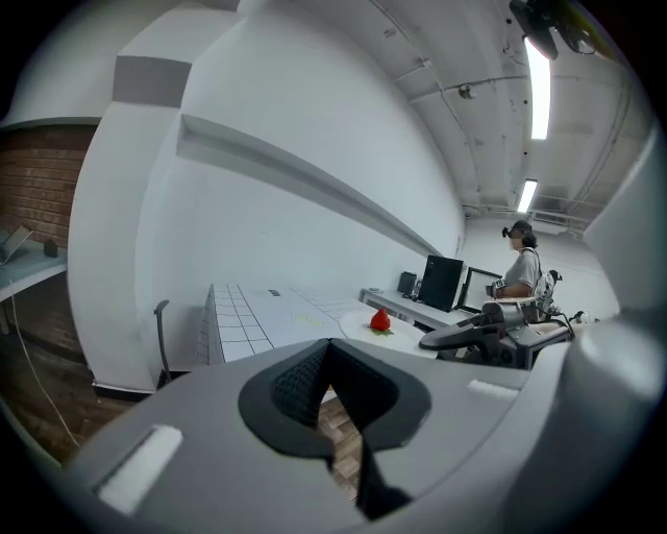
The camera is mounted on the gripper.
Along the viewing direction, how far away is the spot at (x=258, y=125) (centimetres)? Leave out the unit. 57.0
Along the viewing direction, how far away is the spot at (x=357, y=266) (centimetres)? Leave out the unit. 135.3
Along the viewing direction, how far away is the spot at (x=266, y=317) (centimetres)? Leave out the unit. 48.6
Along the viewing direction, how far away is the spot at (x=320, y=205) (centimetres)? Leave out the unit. 102.8
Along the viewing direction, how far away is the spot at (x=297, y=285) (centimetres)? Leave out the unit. 103.7
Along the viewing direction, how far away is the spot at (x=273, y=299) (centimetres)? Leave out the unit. 66.5
